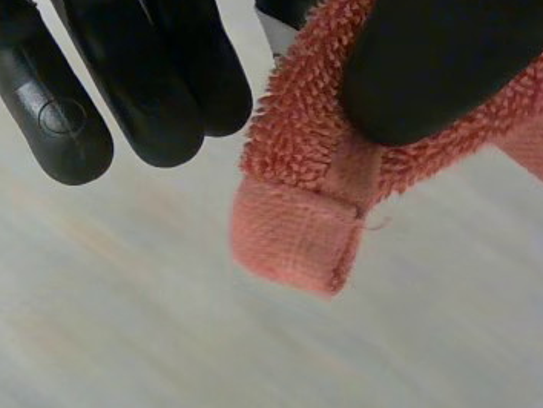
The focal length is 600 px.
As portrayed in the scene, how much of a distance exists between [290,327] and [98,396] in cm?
17.1

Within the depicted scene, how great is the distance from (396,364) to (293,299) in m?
0.101

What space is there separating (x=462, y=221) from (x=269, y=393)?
0.218 m

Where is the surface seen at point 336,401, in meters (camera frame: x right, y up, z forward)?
(0.054, -0.165, 0.517)

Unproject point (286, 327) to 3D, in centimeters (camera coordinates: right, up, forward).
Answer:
(1.1, -10.3, 51.5)

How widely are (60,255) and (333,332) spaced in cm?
24.0

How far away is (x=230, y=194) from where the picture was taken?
514 millimetres

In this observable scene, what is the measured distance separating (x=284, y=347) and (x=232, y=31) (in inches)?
10.80

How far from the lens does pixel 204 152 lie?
1.682 ft

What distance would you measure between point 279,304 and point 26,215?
22.9 centimetres

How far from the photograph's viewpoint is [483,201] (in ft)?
1.720

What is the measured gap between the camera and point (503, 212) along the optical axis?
1.722ft

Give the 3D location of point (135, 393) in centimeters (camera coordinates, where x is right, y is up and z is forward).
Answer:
(-11.5, -15.9, 50.8)

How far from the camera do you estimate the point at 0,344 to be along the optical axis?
502 millimetres

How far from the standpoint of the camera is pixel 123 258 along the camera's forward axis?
50.9cm

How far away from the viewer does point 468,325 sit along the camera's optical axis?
522 millimetres

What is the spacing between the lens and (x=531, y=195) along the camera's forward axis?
1.726 feet

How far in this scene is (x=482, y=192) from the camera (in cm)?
52.4
